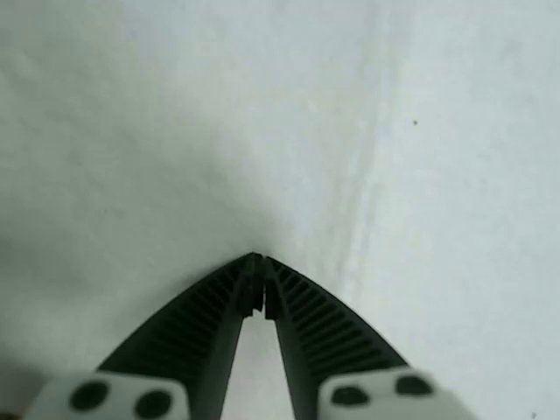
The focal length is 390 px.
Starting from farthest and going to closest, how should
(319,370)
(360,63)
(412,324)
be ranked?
(412,324) > (360,63) > (319,370)

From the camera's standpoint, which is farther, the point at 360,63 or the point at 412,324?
the point at 412,324

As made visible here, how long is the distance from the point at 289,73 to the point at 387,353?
73 millimetres

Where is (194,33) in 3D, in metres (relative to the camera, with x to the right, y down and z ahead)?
(-0.024, -0.044, 0.099)

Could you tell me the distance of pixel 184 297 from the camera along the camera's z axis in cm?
10.3

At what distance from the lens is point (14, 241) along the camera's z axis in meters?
0.108

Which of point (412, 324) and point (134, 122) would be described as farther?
point (412, 324)

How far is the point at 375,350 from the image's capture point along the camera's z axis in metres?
0.089

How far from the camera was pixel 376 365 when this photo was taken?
0.085 metres

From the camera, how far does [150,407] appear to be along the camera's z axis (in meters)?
0.072

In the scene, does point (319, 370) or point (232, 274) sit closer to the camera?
point (319, 370)

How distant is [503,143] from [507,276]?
0.044m

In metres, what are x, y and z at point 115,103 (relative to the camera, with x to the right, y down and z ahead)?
(-0.045, -0.027, 0.102)

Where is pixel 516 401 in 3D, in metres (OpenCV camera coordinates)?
(0.081, 0.068, 0.141)

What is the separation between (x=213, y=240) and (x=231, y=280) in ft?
0.043

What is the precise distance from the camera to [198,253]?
11.5 cm

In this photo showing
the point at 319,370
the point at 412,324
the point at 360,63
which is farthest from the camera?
the point at 412,324

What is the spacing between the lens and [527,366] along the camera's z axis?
0.137 m

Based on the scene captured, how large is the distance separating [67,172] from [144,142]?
0.022 meters

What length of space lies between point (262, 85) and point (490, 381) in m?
0.124

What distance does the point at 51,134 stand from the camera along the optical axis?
0.334 feet

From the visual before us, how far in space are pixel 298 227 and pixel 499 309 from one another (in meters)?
0.074

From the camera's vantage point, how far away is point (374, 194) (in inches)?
4.57
